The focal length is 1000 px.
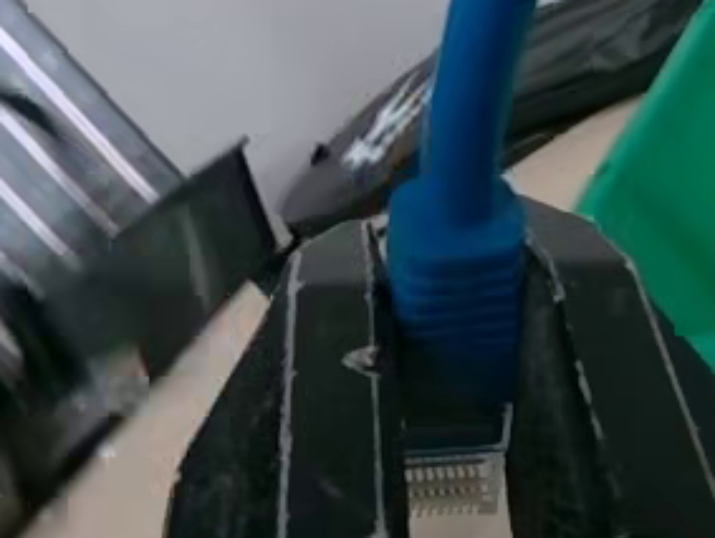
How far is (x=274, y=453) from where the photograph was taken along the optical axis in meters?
0.065

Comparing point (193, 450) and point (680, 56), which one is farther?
point (680, 56)

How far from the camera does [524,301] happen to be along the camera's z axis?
3.15 inches

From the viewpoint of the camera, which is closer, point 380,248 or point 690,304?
point 380,248

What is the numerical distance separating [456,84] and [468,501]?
38mm

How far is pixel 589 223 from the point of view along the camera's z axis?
0.274 ft

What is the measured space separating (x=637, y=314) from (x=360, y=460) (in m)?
0.023

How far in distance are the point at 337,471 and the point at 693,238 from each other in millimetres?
222

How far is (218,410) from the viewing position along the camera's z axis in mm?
69

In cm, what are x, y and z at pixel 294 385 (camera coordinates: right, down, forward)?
(-0.4, 0.8, 6.9)

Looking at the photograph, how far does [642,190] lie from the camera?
26.2cm

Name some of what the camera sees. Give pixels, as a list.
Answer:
- small clear plug [453, 476]

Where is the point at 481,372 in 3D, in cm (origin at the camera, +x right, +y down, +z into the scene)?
(1.0, 0.8, 8.2)

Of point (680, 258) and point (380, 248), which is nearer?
point (380, 248)

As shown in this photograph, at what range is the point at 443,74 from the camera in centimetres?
7.0

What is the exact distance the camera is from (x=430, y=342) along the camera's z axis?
8.1 centimetres

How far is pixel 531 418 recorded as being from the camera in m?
0.075

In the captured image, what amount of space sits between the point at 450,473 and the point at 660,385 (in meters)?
0.025
